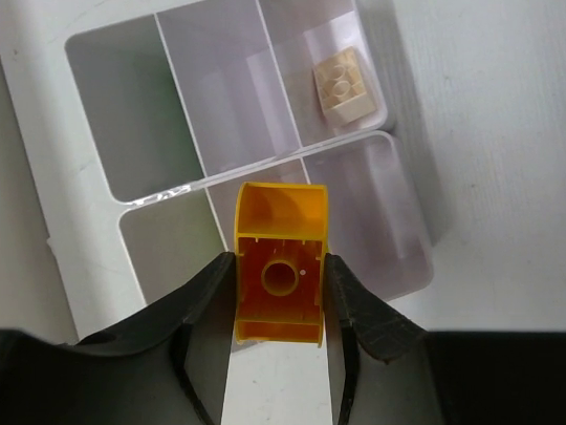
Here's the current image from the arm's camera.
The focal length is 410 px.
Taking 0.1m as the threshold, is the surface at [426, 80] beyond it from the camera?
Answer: Yep.
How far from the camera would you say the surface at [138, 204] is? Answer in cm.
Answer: 22.5cm.
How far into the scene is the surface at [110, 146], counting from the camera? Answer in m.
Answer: 0.231m.
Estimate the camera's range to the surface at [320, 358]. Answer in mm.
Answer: 343mm.
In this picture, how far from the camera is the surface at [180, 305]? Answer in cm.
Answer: 9.5cm.
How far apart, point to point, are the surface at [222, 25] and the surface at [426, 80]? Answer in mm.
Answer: 142mm.
